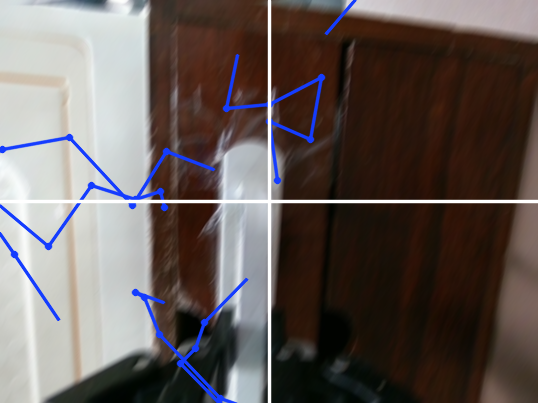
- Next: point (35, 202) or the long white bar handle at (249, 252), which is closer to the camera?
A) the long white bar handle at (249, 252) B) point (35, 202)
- A)
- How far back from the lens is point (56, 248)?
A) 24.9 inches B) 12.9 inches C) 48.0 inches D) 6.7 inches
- D)
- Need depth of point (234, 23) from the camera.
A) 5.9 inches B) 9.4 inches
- A)
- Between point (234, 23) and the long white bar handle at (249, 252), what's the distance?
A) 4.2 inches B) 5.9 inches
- A)
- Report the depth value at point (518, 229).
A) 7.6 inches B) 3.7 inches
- A)
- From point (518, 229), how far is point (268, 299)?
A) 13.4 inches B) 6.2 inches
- B)
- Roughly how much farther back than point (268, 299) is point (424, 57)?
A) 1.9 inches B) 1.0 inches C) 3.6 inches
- B)
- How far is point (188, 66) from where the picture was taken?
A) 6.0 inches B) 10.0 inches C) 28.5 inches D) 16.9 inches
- A)
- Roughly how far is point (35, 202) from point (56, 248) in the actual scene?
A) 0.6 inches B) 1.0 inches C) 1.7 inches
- B)
